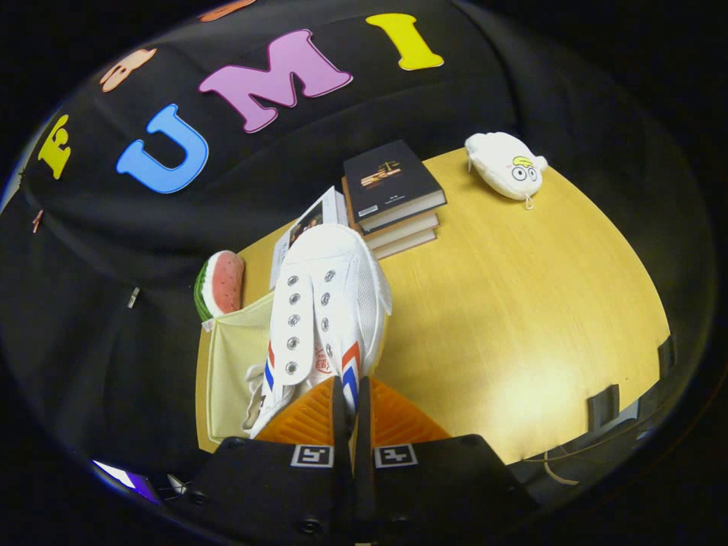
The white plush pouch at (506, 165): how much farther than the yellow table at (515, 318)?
Approximately 6 cm

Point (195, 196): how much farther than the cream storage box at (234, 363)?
Approximately 28 cm

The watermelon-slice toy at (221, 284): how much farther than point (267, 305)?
Approximately 25 cm

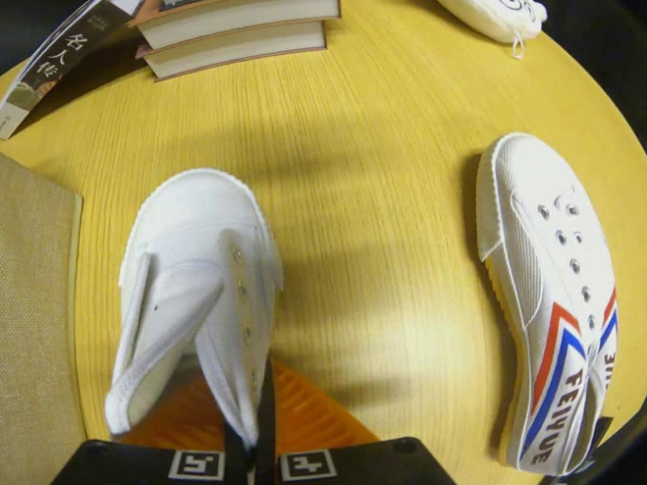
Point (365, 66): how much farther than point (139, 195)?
Approximately 3 cm

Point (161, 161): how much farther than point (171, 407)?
Approximately 13 cm

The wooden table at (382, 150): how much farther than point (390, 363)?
Approximately 4 cm

